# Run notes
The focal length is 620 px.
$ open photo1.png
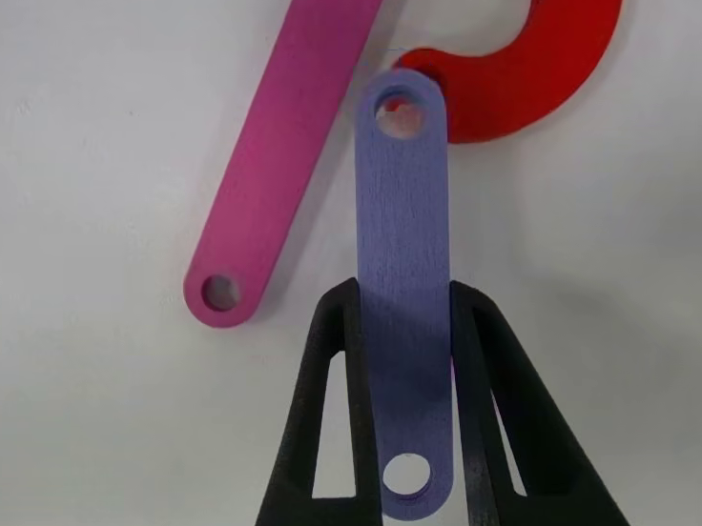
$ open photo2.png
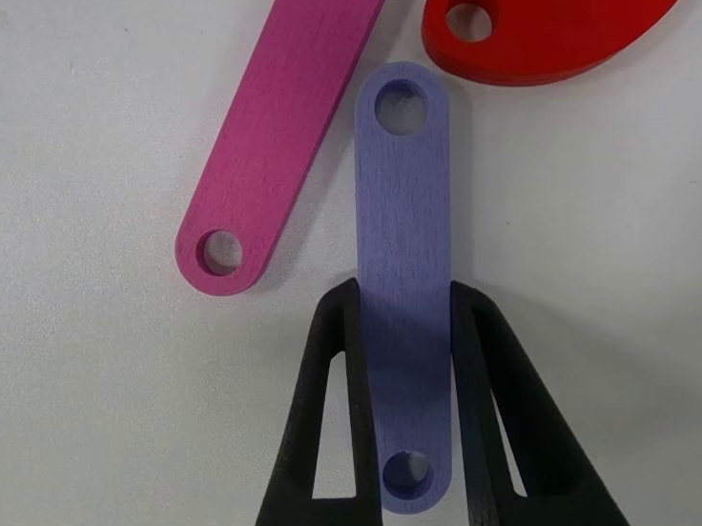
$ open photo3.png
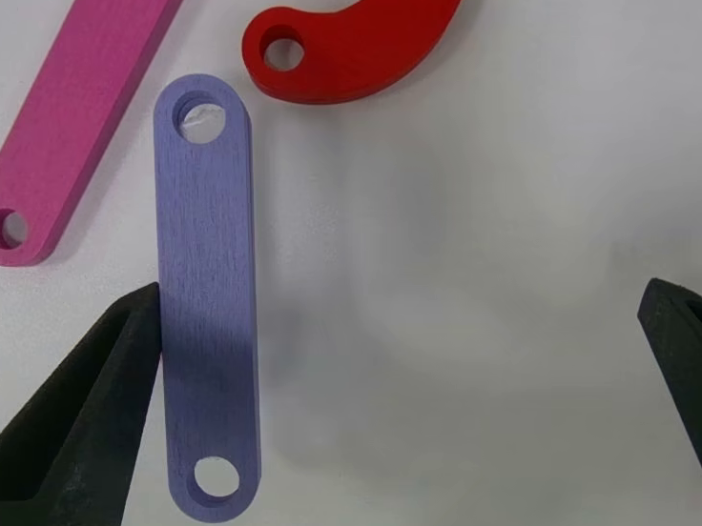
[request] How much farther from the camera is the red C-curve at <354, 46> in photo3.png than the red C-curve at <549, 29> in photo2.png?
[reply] 0.9 in
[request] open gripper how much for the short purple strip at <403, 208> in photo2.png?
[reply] 0.7 in
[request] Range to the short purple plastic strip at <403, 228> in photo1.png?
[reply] 4.6 in
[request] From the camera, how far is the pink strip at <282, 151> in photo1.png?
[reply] 5.5 in
